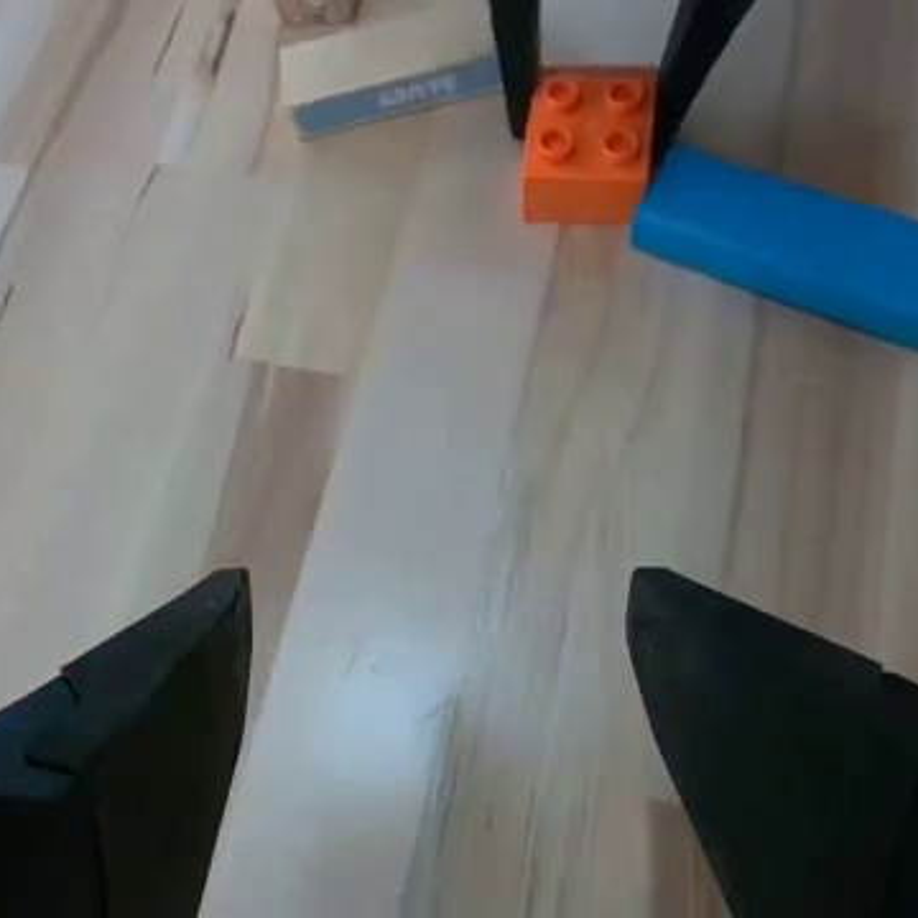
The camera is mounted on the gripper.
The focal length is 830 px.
Q: Which direction, right or left, is a sideways-moving arm going if it passes over the orange block seen at x=590, y=136 before the blue block seen at x=804, y=246?
a: left
b: right
A: b
Q: To swap the places of the orange block seen at x=590, y=136 and the blue block seen at x=804, y=246, which way in the image must the blue block seen at x=804, y=246 move, left or right?
a: right
b: left
A: b
